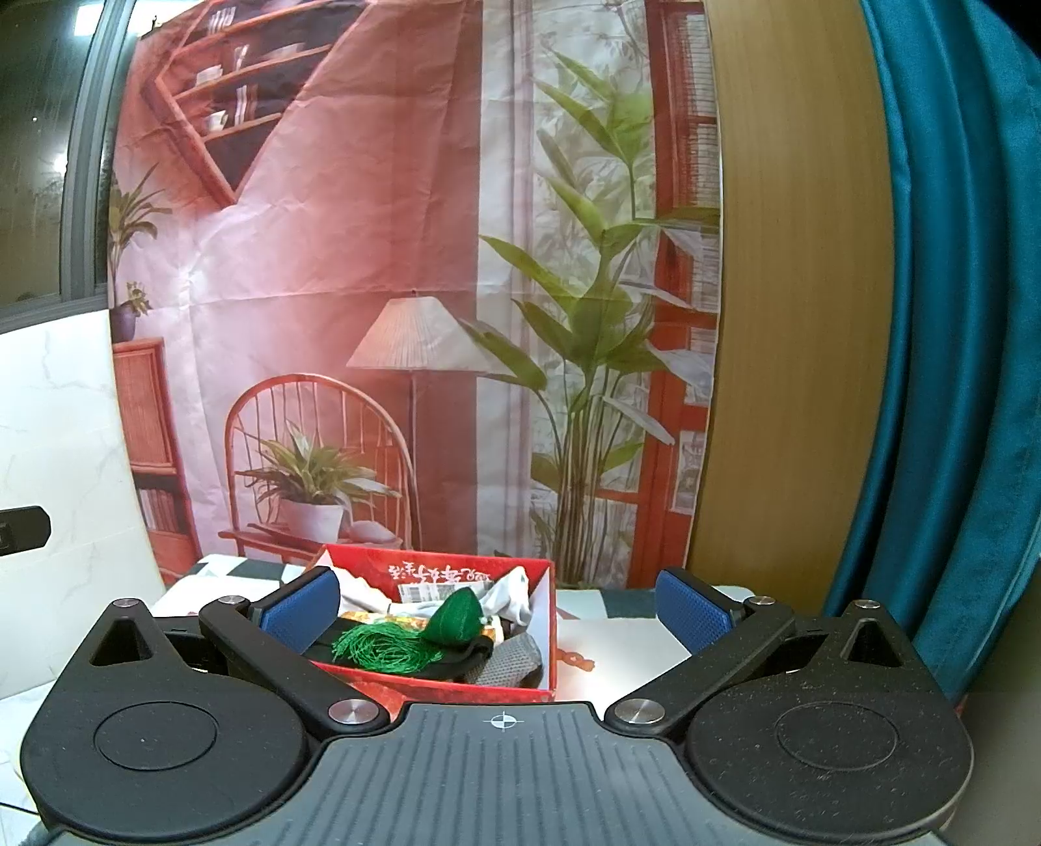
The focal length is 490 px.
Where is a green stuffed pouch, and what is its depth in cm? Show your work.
Pixel: (456, 619)
Edge pixels: (439, 605), (474, 640)
Size in pixels = √((474 − 439)² + (640 − 605)²) = 49 px
Actual size ≈ 5.3 cm
Depth = focal length × actual size ÷ size in pixels = 490 × 5.3 ÷ 49 = 53.0 cm
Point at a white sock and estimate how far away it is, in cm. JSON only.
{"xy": [514, 596], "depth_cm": 56.1}
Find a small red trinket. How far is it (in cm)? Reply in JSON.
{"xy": [576, 661], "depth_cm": 60.2}
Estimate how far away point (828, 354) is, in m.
0.625
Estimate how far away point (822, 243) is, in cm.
58.5
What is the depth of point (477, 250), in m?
0.724
